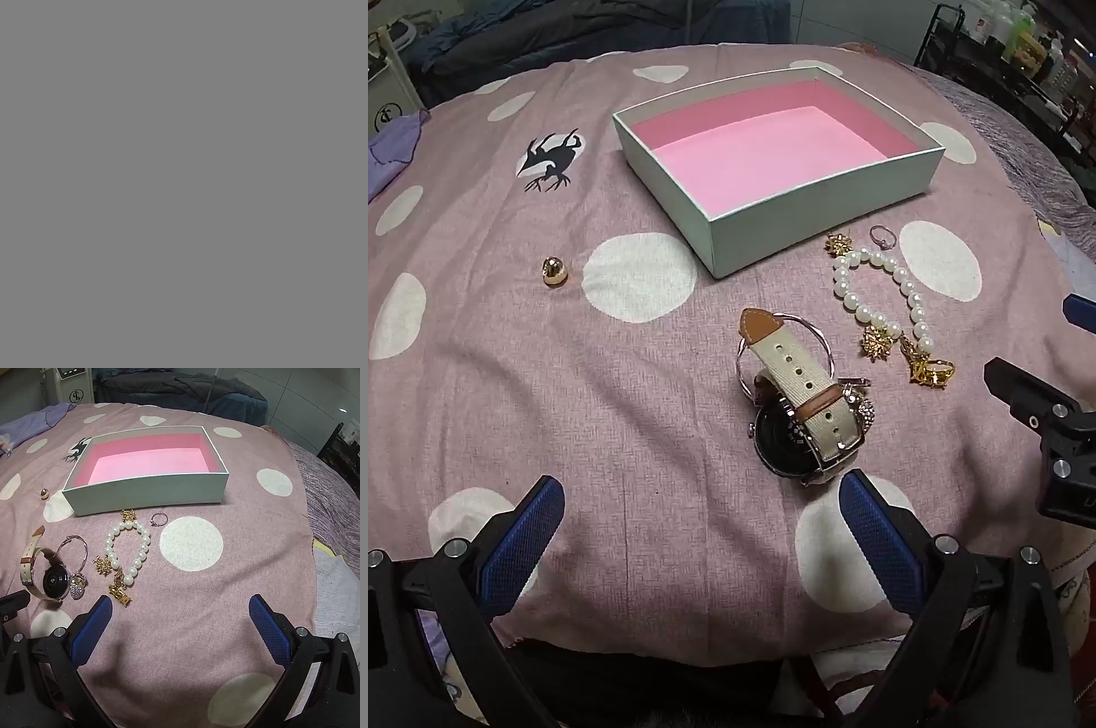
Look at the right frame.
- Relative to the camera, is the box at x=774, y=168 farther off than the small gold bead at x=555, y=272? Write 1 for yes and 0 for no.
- 1
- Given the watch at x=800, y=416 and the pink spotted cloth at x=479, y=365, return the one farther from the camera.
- I think the pink spotted cloth.
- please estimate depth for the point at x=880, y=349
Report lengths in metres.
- Somewhere near 0.172 m.
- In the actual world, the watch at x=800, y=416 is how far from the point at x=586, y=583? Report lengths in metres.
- roughly 0.126 m
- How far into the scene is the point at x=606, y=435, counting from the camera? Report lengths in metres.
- The depth is 0.152 m.
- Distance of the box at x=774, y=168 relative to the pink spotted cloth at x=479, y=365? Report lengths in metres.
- Somewhere around 0.241 m.
